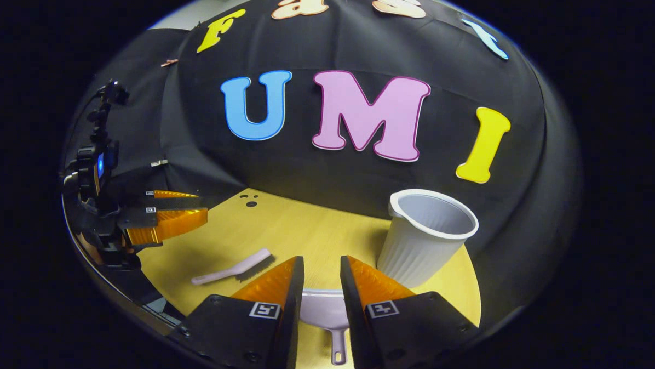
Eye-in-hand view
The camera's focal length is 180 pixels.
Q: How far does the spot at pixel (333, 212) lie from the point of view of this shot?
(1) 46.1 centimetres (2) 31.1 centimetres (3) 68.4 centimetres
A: (3) 68.4 centimetres
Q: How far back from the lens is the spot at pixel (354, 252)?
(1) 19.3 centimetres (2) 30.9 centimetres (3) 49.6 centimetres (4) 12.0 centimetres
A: (3) 49.6 centimetres
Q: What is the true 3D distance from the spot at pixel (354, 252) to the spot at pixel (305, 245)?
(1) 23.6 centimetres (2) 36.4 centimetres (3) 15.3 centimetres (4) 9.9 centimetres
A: (3) 15.3 centimetres
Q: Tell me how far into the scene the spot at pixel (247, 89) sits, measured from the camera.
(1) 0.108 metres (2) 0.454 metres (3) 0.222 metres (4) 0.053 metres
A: (2) 0.454 metres
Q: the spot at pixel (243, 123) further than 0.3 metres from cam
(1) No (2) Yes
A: (2) Yes
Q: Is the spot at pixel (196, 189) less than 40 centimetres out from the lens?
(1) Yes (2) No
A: (2) No
